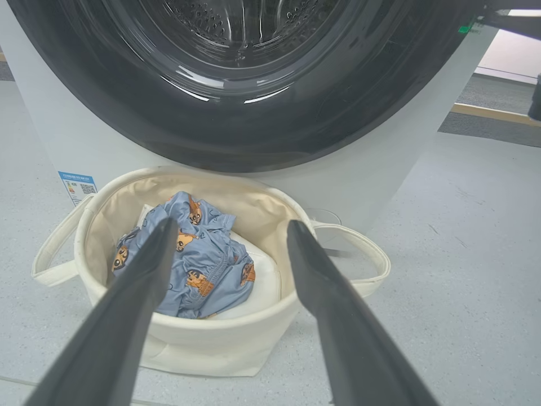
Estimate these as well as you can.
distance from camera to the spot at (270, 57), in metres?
The camera is 0.365 m from the spot at (270, 57).

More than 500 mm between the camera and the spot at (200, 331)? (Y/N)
N

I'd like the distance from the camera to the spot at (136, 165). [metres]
Somewhere near 0.457 m.

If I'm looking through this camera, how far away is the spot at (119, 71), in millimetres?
319 mm.

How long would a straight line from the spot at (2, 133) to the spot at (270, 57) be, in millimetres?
Somewhere around 941 mm.

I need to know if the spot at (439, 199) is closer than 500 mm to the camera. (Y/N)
N

